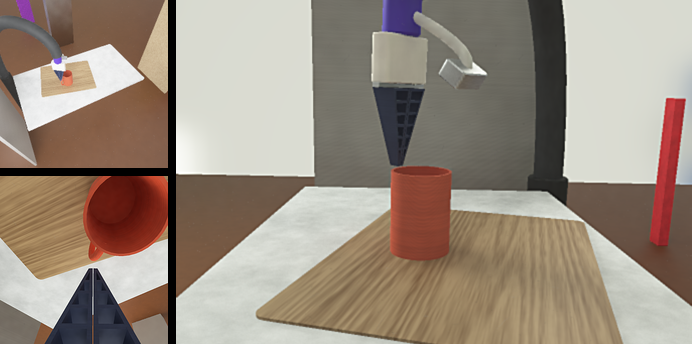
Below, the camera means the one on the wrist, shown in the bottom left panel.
### Which has the lower depth value, the mug at (126, 214) or the point at (127, 180)? Return JSON.
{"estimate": "point at (127, 180)"}

### Distance from the mug at (126, 214) to the point at (40, 214), in mm? A rough figure will do. Return JSON.
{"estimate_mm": 147}

### I need to know: is the point at (34, 181) over 370 millimetres from the camera? Return JSON.
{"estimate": false}

### Give me the range from the camera to the point at (40, 214). Use mm. A rough figure will do. Return JSON.
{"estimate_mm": 213}

### how far away is the point at (48, 201) from the point at (34, 181)
Use mm. A rough figure will do. Return JSON.
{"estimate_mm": 32}

### camera to the point at (151, 191) distance pls
Use mm. A rough figure will do. Return JSON.
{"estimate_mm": 118}

